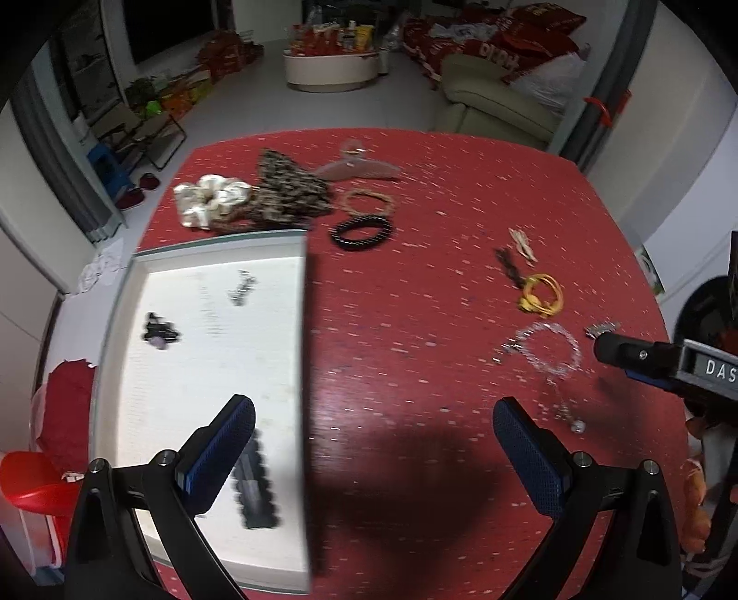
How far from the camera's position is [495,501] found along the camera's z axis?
179 millimetres

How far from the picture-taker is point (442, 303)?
0.845 ft

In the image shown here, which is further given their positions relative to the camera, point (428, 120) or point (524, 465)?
point (428, 120)

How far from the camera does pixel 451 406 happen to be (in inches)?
8.48

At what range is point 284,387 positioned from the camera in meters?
0.211

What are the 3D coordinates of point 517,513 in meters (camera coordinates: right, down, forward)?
(0.122, 0.166, 0.174)

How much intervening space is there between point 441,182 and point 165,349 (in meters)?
0.376

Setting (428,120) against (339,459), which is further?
(428,120)

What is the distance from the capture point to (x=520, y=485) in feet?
0.607

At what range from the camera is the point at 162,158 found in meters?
1.272

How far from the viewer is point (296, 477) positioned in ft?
0.594

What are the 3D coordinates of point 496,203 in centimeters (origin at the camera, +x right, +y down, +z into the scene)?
(16.6, -14.9, 33.3)

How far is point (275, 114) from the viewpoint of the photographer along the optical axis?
1.503 metres

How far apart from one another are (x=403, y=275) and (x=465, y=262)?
0.070 metres

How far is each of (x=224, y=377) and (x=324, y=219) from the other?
191 mm

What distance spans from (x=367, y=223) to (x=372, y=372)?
0.157m
